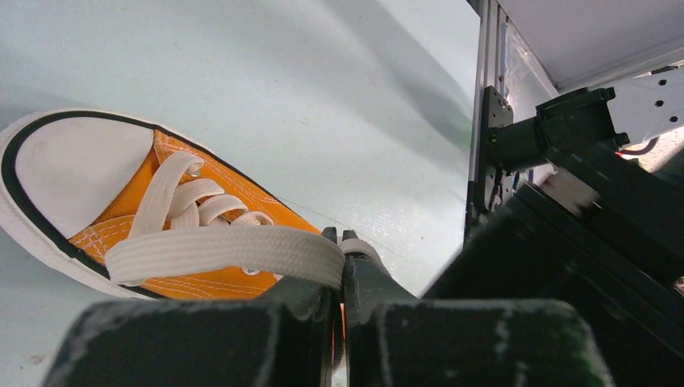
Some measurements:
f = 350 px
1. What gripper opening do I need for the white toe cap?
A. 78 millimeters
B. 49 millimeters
B. 49 millimeters
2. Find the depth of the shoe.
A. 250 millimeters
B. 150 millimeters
B. 150 millimeters
